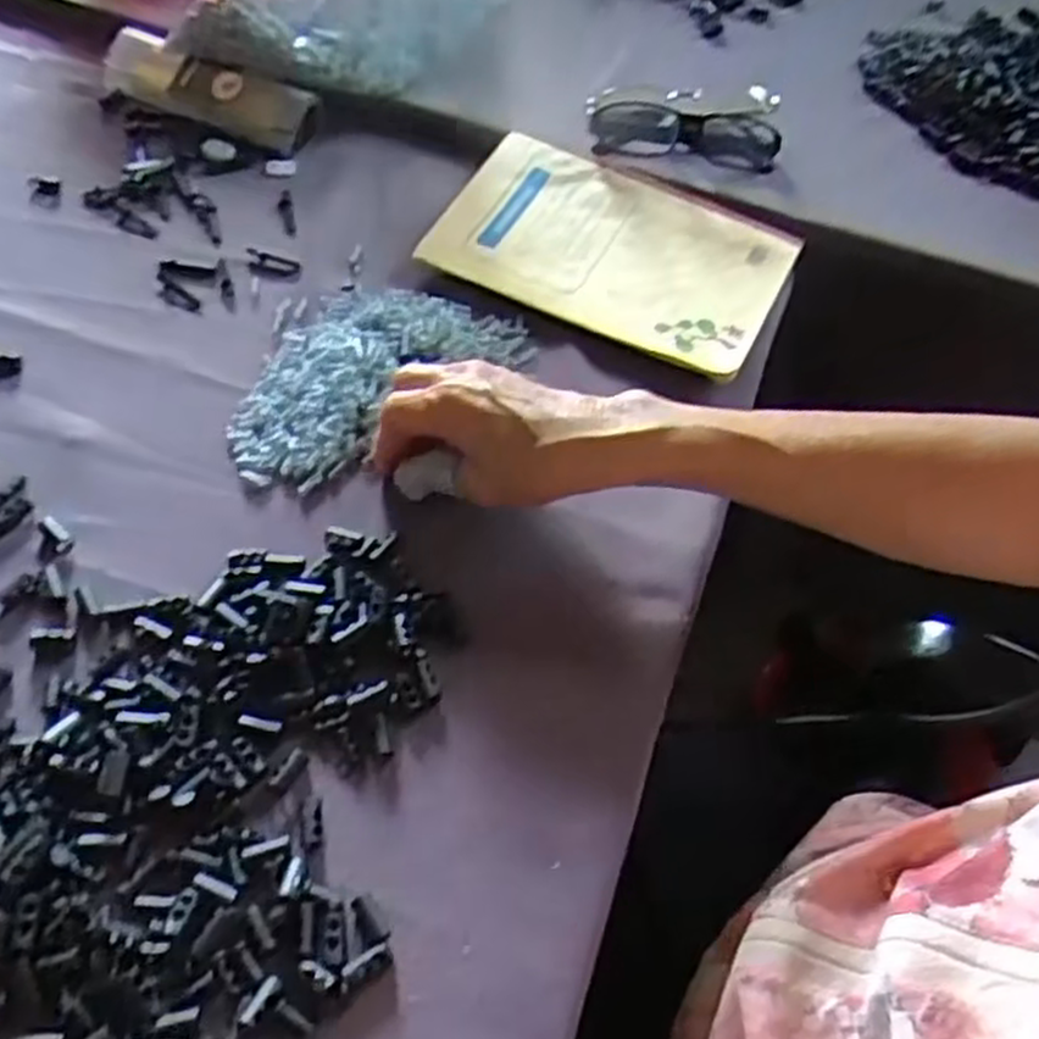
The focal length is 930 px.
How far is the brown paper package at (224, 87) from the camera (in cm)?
63.8
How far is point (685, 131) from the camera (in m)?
0.618
